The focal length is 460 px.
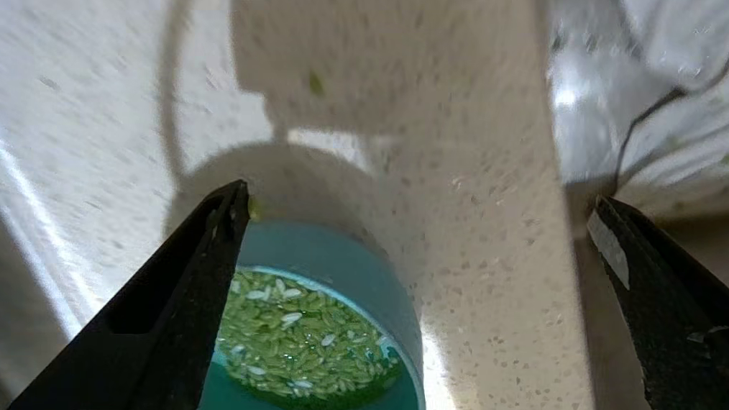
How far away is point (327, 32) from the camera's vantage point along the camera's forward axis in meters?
0.17

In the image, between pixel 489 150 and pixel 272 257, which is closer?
pixel 272 257

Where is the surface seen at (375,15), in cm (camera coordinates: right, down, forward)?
(0.4, -6.6, 16.3)

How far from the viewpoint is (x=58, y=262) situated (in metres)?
0.22

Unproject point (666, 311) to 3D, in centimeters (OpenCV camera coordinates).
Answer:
(5.6, 2.0, 8.3)

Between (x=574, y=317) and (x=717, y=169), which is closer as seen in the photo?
(x=574, y=317)

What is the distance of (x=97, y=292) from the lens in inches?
8.79

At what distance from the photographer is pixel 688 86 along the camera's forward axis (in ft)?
1.13

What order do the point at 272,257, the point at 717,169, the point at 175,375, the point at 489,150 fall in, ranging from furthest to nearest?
the point at 717,169 > the point at 489,150 > the point at 272,257 > the point at 175,375

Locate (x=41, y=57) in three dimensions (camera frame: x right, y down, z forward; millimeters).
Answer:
(-126, -57, 185)

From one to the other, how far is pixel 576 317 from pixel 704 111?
250 millimetres

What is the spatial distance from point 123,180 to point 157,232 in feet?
0.09

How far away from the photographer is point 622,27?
1.139 ft

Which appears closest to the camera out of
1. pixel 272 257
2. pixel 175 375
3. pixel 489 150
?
pixel 175 375

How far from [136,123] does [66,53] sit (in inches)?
1.38

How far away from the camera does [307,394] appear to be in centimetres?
21.4

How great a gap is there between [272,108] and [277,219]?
47 mm

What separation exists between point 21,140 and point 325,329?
15.0 centimetres

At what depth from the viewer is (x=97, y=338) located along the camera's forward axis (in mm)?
72

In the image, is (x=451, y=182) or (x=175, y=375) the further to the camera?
(x=451, y=182)

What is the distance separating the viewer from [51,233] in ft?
0.70

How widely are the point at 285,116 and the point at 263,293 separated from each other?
73mm

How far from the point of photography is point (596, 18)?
35.2 cm
